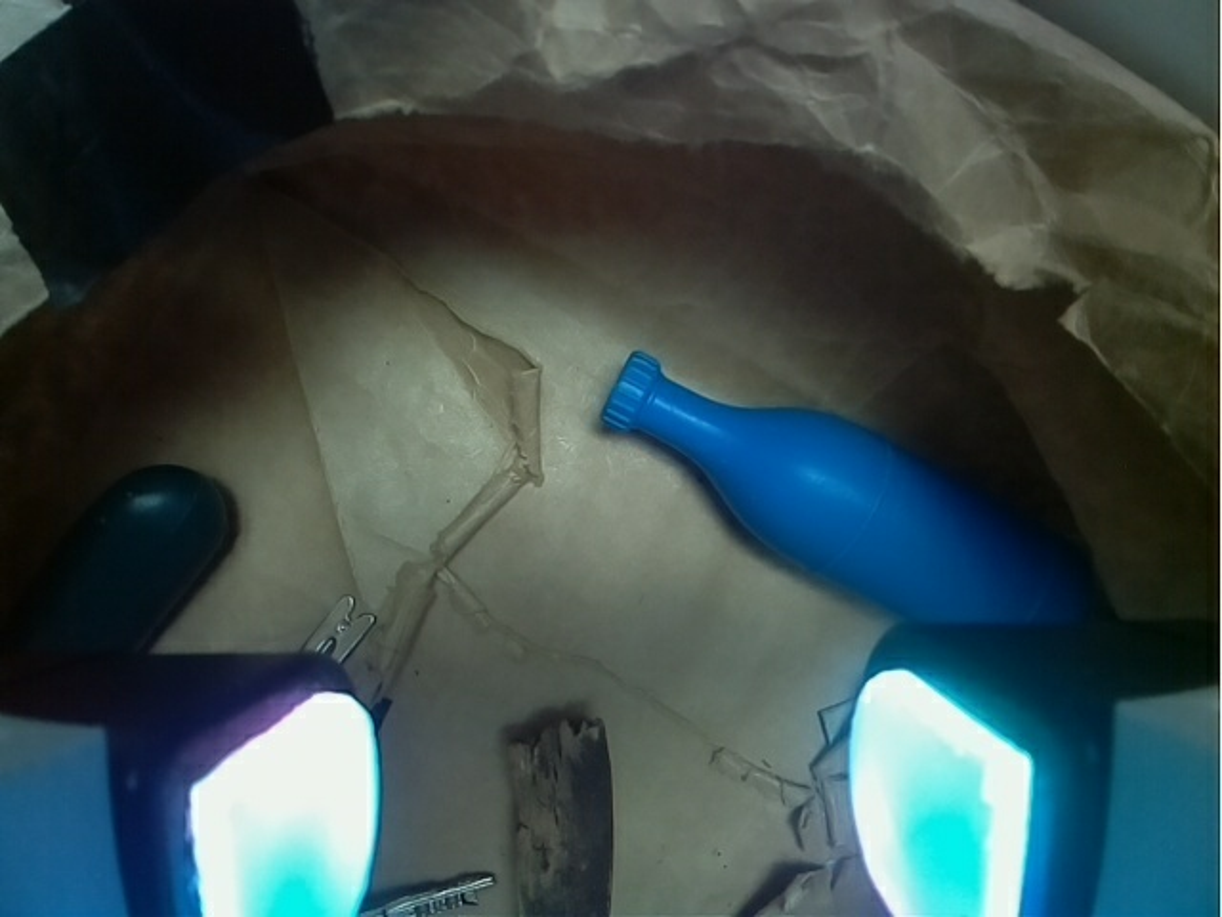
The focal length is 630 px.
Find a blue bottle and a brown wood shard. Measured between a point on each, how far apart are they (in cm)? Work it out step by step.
Blue bottle: at (841, 501), depth ≈ 12.5 cm
Brown wood shard: at (564, 810), depth ≈ 13.7 cm
Offset in the image plane ≈ 8.9 cm
Depth offset = 13.7 - 12.5 = 1.2 cm
Distance = sqrt(offset in the image plane^2 + depth offset^2) = sqrt(8.9^2 + 1.2^2) = 9.0 cm
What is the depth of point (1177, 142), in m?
0.060
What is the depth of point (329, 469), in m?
0.145
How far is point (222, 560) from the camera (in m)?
0.143
